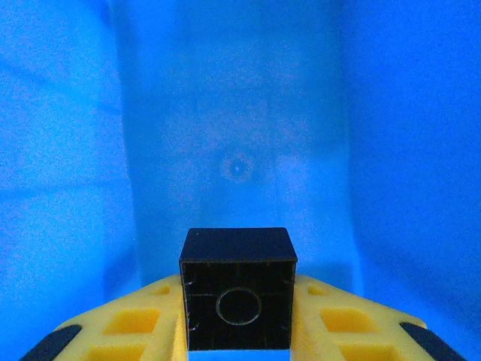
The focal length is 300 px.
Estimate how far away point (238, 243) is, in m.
0.087
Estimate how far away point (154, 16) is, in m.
0.161
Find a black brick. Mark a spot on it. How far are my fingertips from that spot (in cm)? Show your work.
Where the fingertips would meet: pixel (238, 293), depth ≈ 9.3 cm
Black brick: pixel (237, 300), depth ≈ 8.5 cm
Ahead = object depth - fingertip depth = 8.5 - 9.3 = -0.8 cm
Right of the fingertips ≈ 0.0 cm
Down from the fingertips ≈ -0.1 cm
Distance = sqrt(ahead^2 + right^2 + down^2) = sqrt((-0.8)^2 + 0.0^2 + (-0.1)^2) = 0.8 cm
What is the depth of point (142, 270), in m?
0.170
